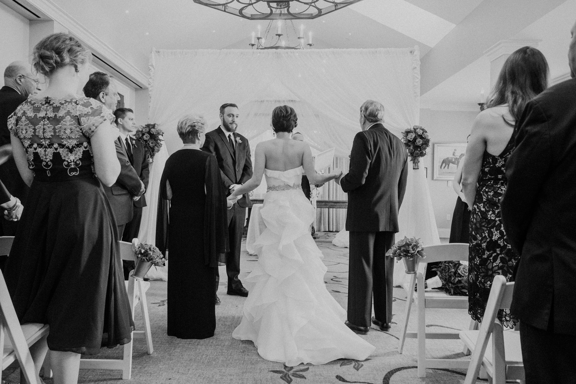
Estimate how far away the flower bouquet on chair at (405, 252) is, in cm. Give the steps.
Edges: (389, 249), (416, 272)
Real span ~ 20.8 cm
Span in pixels = sqrt((416 - 389)**2 + (272 - 249)**2) = 35 px
Focal length ~ 450 px
Depth = focal length * real span / span in pixels = 450 * 20.8 / 35 = 267.4 cm
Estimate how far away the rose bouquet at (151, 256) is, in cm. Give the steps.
Edges: (133, 246), (165, 260)
Real span ~ 19.9 cm
Span in pixels = sqrt((165 - 133)**2 + (260 - 246)**2) = 35 px
Depth = focal length * real span / span in pixels = 450 * 19.9 / 35 = 255.9 cm
